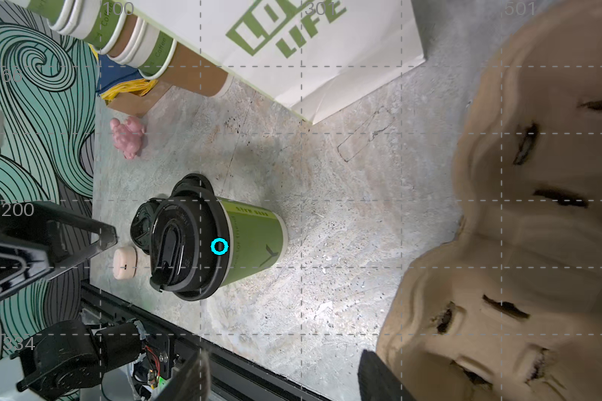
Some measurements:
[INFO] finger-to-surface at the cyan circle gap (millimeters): 111
